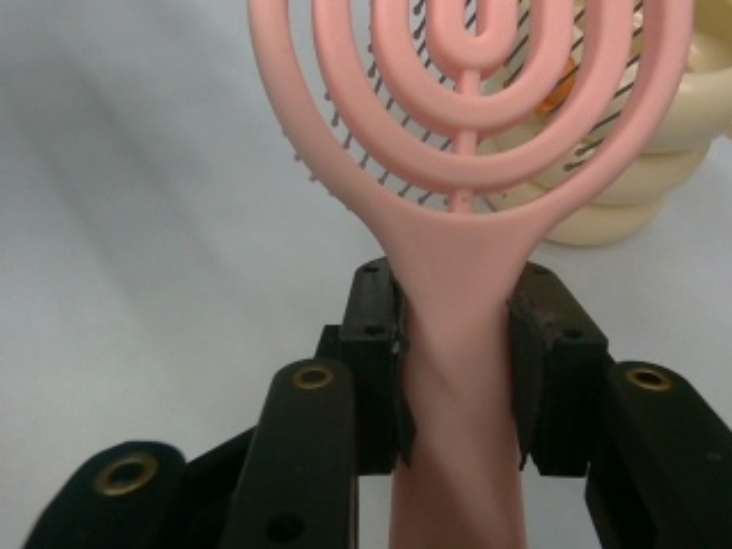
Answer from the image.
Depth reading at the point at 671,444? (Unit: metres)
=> Around 0.055 m
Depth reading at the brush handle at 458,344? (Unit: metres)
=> Around 0.083 m
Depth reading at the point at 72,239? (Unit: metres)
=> Around 0.230 m
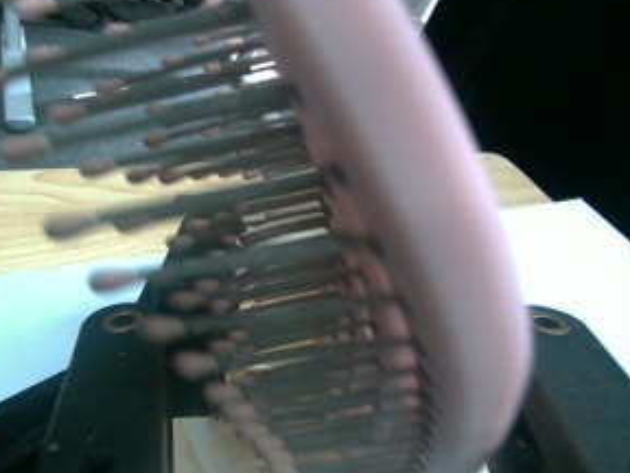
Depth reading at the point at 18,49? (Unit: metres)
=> Around 1.265 m
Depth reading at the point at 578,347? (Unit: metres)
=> Around 0.073 m
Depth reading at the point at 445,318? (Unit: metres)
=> Around 0.056 m
